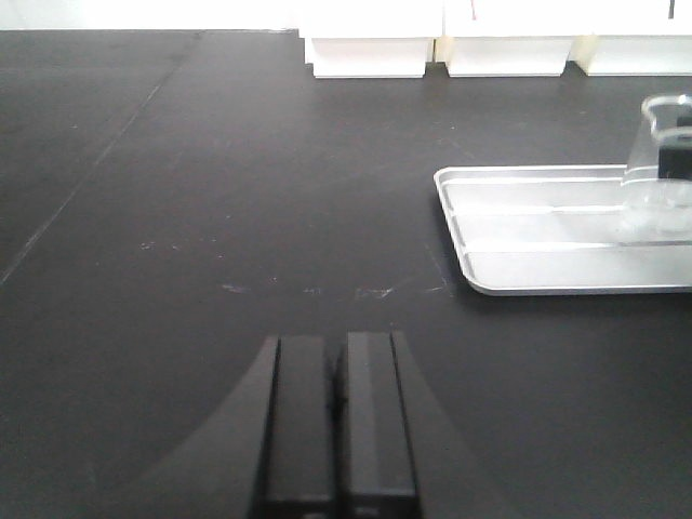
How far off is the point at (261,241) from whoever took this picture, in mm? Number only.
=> 368
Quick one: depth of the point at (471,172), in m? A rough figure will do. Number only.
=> 0.42
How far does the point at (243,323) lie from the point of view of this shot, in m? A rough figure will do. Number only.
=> 0.30
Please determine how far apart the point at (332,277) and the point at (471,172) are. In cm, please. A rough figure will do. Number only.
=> 16
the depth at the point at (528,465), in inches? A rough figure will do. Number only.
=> 9
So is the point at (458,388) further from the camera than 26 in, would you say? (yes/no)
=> No.
